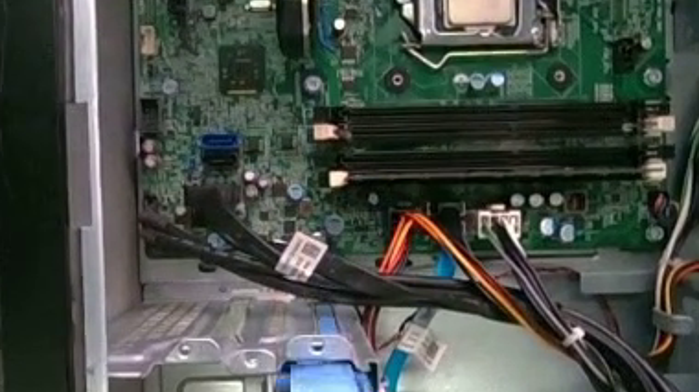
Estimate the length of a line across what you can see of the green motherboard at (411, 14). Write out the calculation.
True size ≈ 24.4 cm
Edges: (137, 14), (666, 14)
Size in pixels = 666 − 137 = 529 px
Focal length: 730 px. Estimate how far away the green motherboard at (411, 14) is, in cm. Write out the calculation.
Depth = focal length × true size / size in pixels = 730 × 24.4 / 529 = 33.7 cm
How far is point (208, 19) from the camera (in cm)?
33.2
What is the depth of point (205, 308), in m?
0.314
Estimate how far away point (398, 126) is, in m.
0.327
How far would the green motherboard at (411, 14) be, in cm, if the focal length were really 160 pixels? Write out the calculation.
Depth = focal length × true size / size in pixels = 160 × 24.4 / 529 = 7.4 cm
